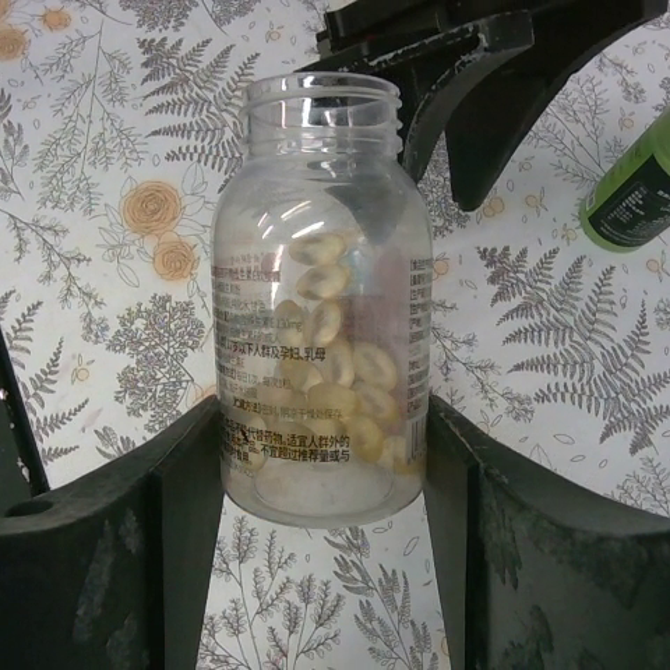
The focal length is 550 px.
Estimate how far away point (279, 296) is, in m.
0.108
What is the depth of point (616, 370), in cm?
33.6
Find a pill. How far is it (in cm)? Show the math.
Position in the image: (323, 282)
Edge pixels: (296, 281), (348, 281)
Size in the image = 348 - 296 = 52 px
Actual size: about 1.0 cm
Depth = focal length * actual size / size in the image = 550 * 1.0 / 52 = 10.6 cm
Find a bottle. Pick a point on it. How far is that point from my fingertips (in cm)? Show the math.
Where the fingertips would meet: pixel (320, 412), depth: about 14.9 cm
Bottle: pixel (323, 233), depth: about 10.6 cm
Forward = object depth - fingertip depth = 10.6 - 14.9 = -4.3 cm
Right of the fingertips: about 0.1 cm
Down from the fingertips: about -4.0 cm
Total distance = sqrt(forward^2 + right^2 + down^2) = sqrt((-4.3)^2 + 0.1^2 + (-4.0)^2) = 5.9 cm
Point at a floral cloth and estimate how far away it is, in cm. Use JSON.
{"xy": [87, 112], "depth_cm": 37.9}
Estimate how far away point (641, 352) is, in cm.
33.9
